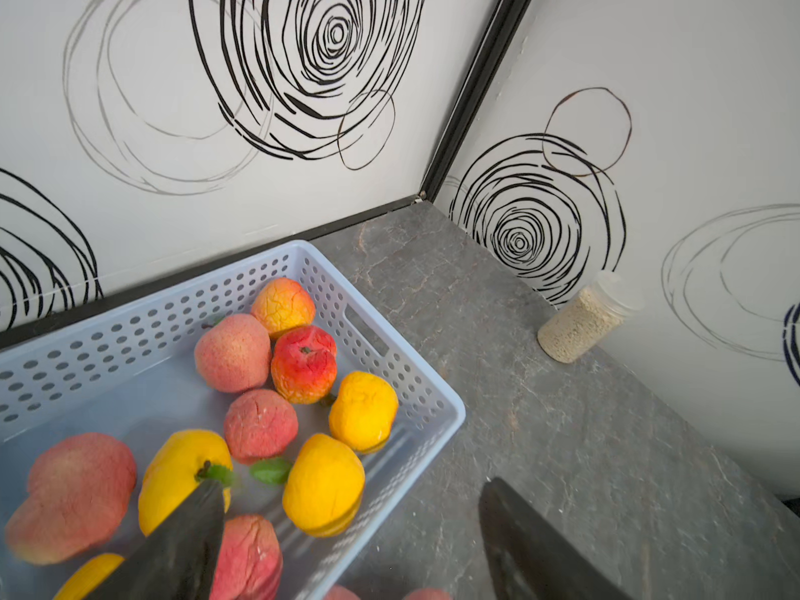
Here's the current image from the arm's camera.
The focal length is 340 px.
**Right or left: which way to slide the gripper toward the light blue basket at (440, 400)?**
right

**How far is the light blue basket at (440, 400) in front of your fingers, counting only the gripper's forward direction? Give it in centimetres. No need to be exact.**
19 cm

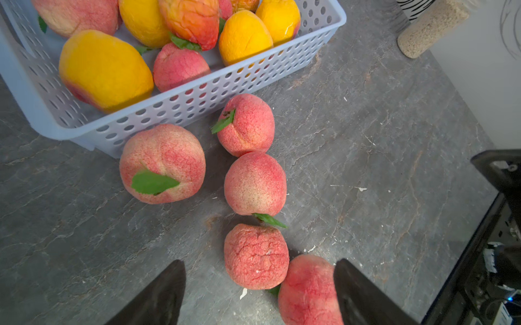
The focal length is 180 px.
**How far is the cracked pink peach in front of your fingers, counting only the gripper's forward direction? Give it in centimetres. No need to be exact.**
5 cm

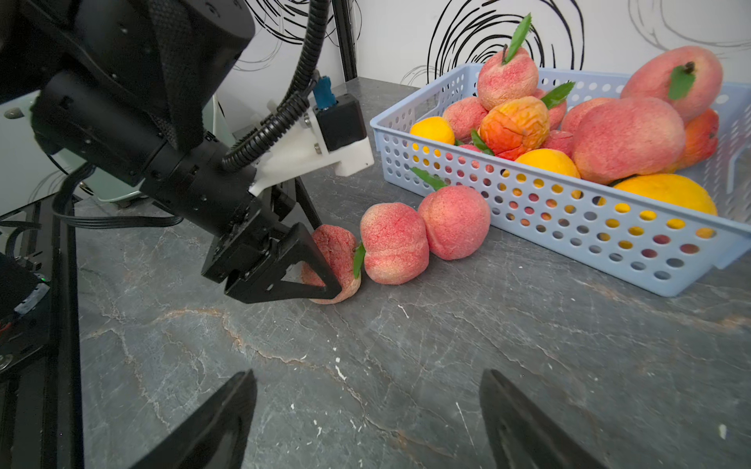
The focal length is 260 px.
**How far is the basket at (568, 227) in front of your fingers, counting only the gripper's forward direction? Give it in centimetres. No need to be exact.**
15 cm

